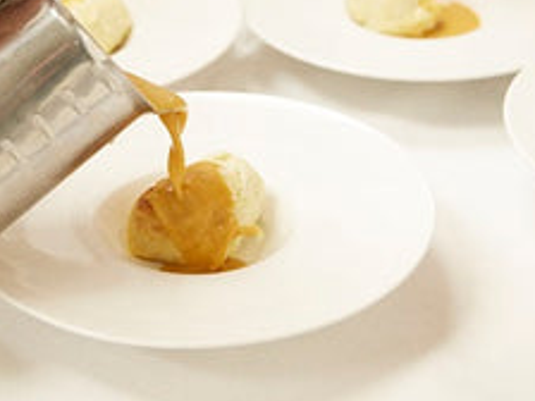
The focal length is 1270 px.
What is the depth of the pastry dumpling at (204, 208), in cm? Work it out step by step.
Opposite edges: (128, 216), (266, 216)
Real size: about 11.0 cm
Size in the image = 266 - 128 = 138 px
Depth = focal length * real size / size in the image = 1270 * 11.0 / 138 = 101.2 cm
